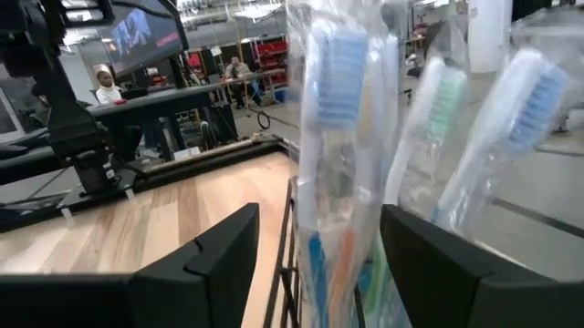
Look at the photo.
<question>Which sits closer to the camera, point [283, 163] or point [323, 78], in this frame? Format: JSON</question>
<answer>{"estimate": "point [323, 78]"}</answer>
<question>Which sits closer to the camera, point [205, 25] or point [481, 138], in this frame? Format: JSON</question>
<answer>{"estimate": "point [481, 138]"}</answer>
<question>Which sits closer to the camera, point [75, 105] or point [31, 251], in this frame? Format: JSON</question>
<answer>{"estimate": "point [31, 251]"}</answer>
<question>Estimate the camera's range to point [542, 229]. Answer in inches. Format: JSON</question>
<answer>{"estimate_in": 58.5}</answer>
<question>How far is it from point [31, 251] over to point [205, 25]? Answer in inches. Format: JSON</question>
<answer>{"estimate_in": 225.0}</answer>
